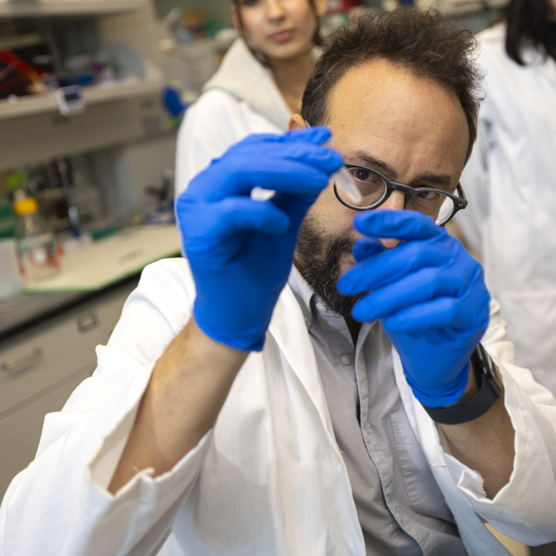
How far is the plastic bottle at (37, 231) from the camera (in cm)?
241.4
